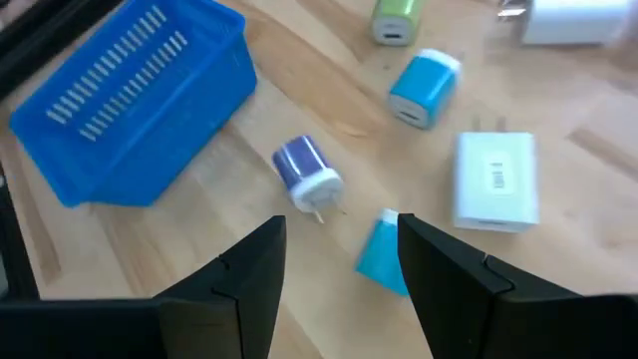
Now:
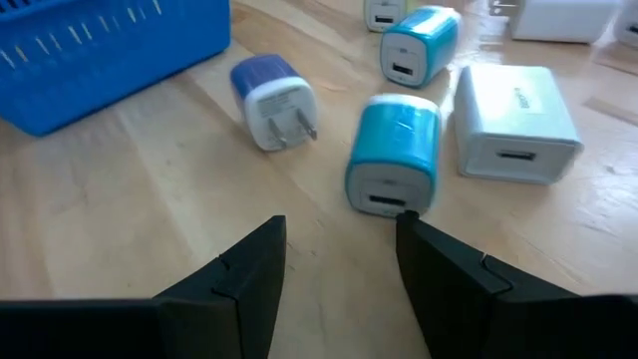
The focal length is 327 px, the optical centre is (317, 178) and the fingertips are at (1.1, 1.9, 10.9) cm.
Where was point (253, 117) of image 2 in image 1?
[299, 204]
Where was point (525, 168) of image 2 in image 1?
[500, 227]
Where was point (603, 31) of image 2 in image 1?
[614, 31]
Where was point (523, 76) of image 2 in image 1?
[505, 144]
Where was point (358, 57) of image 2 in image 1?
[372, 87]
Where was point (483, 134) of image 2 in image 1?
[463, 217]
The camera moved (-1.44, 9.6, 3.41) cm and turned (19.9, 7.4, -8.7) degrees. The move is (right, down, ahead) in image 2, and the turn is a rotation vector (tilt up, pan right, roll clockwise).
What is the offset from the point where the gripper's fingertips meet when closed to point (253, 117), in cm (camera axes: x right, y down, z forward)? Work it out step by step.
Match in image 1: (299, 204)
Lens distortion: small
With the camera's turn undone = (299, 204) rotated by (-19.9, -7.4, 8.7) degrees = (239, 321)
Parallax in y = 321 - 117 = 204 px
Pixels from centre = 321 - 178 = 143 px
Depth = (focal length * move down - pixels from centre * move ahead) / parallax = (327 * 9.6 - 143 * 3.41) / 204 = (3139.2 - 487.63) / 204 = 2651.57 / 204 = 13.0 cm
Right of the camera = (x - centre x) * depth / focal length = (253 - 317) * 13.0 / 327 = -2.5 cm
Down from the camera = (y - centre y) * depth / focal length = (117 - 178) * 13.0 / 327 = -2.4 cm
Offset = (right, down, depth) - fingertips = (-2.5, -2.4, 13.0) - (1.1, 1.9, 10.9) = (-3.6, -4.3, 2.1) cm
Is that point where the fingertips would close? no
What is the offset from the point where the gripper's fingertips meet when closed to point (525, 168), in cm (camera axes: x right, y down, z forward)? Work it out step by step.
Match in image 1: (500, 227)
Lens distortion: small
With the camera's turn undone = (500, 227) rotated by (-19.9, -7.4, 8.7) degrees = (449, 375)
Parallax in y = 375 - 168 = 207 px
Pixels from centre = 375 - 178 = 197 px
Depth = (focal length * move down - pixels from centre * move ahead) / parallax = (327 * 9.6 - 197 * 3.41) / 207 = (3139.2 - 671.77) / 207 = 2467.43 / 207 = 11.9 cm
Right of the camera = (x - centre x) * depth / focal length = (525 - 317) * 11.9 / 327 = 7.6 cm
Down from the camera = (y - centre y) * depth / focal length = (168 - 178) * 11.9 / 327 = -0.4 cm
Offset = (right, down, depth) - fingertips = (7.6, -0.4, 11.9) - (1.1, 1.9, 10.9) = (6.5, -2.3, 1.0) cm
Is that point where the fingertips would close? no
